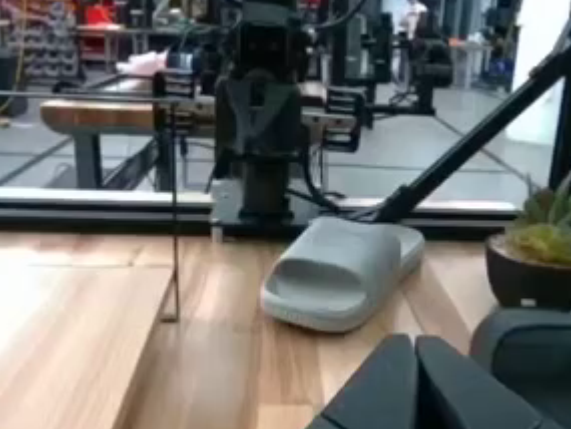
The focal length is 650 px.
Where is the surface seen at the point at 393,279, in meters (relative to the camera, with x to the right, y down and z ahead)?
(0.101, 0.060, 0.591)

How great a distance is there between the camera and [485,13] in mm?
3942

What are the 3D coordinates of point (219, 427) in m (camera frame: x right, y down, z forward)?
(-0.041, 0.135, 0.409)

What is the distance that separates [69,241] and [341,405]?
70.3cm

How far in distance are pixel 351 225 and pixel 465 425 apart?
1.780 feet

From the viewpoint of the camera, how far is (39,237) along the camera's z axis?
0.747 m

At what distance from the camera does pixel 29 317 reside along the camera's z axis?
1.492 feet

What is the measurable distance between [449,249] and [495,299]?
165 millimetres

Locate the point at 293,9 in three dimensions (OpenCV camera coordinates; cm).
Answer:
(1.0, -19.1, 62.2)

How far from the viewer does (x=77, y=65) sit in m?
4.668

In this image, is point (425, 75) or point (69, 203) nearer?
point (69, 203)

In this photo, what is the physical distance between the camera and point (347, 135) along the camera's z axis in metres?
0.633

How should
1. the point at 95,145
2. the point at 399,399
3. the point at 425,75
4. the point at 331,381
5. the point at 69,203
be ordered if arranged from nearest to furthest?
the point at 399,399 → the point at 331,381 → the point at 69,203 → the point at 425,75 → the point at 95,145

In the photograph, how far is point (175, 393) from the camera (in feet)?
1.464

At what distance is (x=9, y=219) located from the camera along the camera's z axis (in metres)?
0.766

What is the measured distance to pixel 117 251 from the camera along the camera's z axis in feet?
2.316

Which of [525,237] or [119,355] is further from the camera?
[525,237]

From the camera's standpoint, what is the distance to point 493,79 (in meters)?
4.004

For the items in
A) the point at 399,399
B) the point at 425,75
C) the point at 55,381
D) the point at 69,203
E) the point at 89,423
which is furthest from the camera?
the point at 425,75

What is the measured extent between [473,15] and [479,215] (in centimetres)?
348.8

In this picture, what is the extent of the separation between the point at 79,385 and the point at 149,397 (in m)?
0.080

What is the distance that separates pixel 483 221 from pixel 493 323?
36.6 cm
